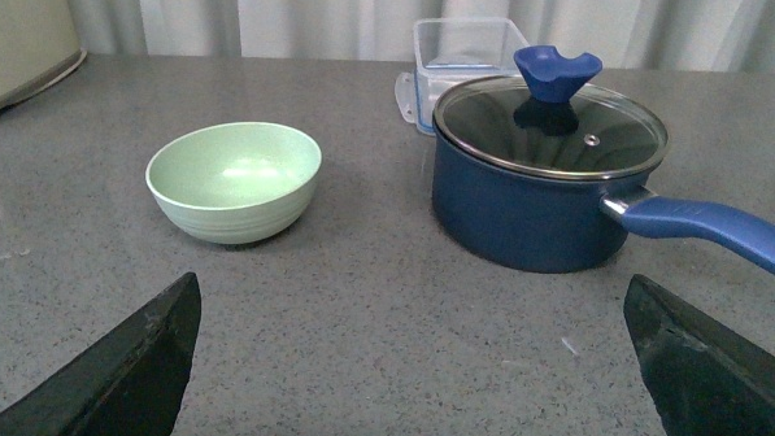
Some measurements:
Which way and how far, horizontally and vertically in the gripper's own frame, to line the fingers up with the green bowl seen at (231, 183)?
4.9in left; 6.7in down

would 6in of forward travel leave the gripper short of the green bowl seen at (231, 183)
yes

